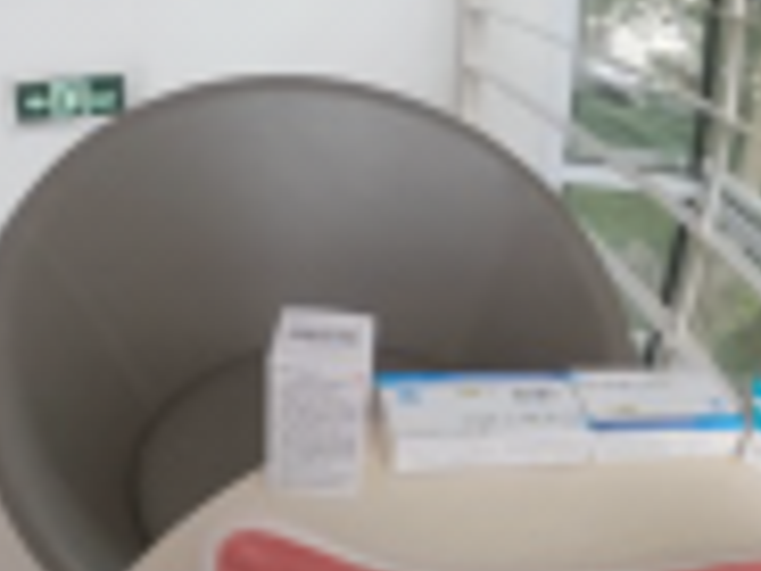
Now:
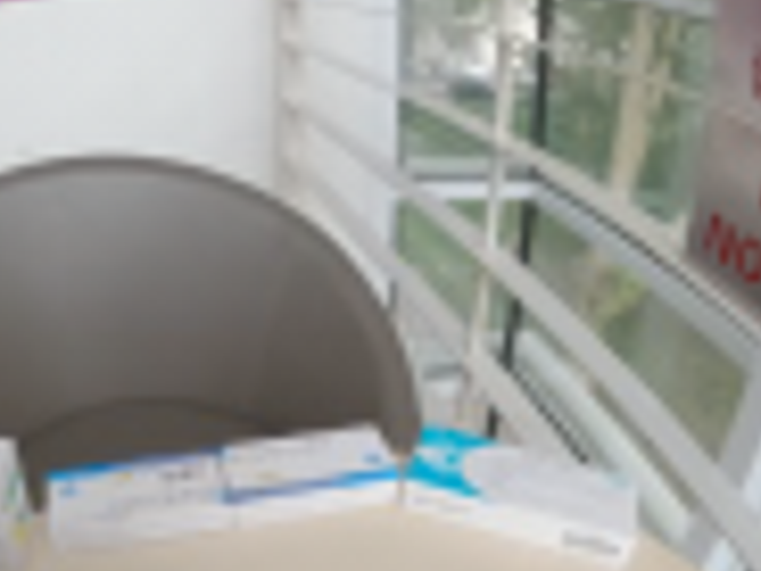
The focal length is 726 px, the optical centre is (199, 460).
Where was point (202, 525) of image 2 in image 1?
[560, 454]
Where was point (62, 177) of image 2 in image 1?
[281, 94]
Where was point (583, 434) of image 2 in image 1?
hidden
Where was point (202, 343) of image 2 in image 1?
[417, 287]
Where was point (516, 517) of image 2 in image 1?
out of view
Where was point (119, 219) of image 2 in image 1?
[340, 145]
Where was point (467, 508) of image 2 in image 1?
out of view
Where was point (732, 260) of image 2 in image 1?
out of view
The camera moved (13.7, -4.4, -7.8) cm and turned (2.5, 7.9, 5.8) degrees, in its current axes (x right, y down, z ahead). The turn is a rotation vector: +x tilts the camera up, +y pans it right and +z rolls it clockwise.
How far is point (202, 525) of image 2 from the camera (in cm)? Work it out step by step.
Same point in image 1: (560, 454)
Lens distortion: too large to triangulate
Depth ≈ 44.5 cm
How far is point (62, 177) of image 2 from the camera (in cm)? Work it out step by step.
Same point in image 1: (281, 94)
Lens distortion: too large to triangulate
Depth ≈ 97.7 cm
